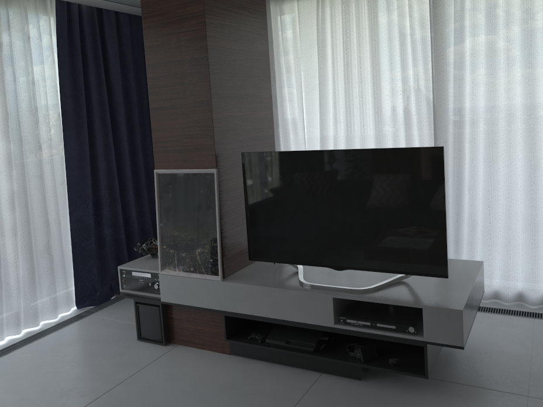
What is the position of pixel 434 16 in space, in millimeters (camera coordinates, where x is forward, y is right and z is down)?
(3804, 1223, -1401)

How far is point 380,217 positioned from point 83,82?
9.46 ft

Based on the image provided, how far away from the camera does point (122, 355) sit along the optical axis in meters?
3.48

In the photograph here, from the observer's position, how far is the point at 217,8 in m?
3.15

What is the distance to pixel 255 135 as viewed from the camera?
3606mm

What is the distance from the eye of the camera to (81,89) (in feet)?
14.0

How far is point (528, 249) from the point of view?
12.5 feet

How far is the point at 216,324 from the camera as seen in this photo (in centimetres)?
341

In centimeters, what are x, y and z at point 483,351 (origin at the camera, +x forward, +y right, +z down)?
(324, 128, 89)

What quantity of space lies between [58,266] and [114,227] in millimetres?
637

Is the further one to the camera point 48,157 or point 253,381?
point 48,157

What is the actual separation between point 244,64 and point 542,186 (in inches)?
89.8

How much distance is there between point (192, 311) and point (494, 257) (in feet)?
7.41

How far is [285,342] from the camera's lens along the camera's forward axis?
10.2 feet

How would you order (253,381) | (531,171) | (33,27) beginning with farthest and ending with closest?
(33,27)
(531,171)
(253,381)

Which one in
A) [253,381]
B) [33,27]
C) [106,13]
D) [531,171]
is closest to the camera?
[253,381]

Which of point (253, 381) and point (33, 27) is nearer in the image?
point (253, 381)

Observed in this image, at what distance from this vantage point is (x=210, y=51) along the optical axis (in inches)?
122

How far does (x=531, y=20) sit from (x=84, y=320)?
398cm

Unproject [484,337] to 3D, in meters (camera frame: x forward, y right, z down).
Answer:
(3.42, 1.37, 0.86)

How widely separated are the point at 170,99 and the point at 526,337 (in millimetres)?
2725

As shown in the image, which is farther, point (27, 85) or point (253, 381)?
point (27, 85)

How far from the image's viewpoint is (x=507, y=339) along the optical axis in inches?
133
